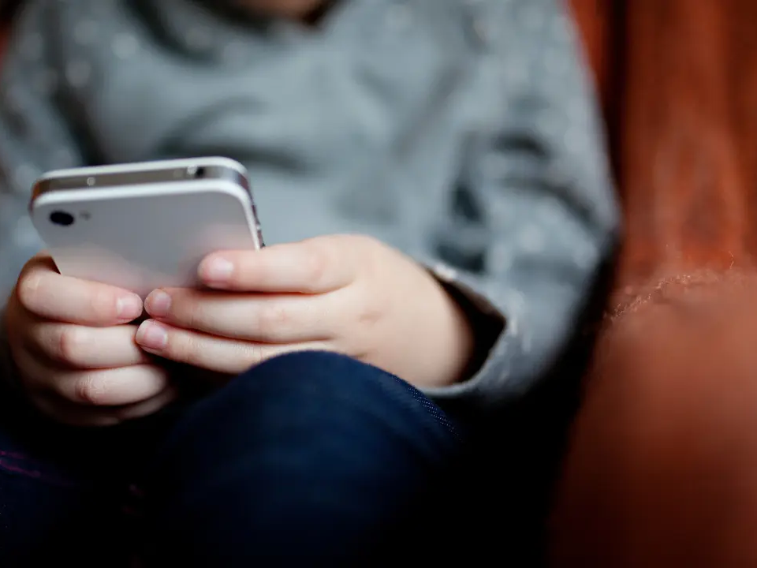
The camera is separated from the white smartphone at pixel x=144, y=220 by 0.237 m.
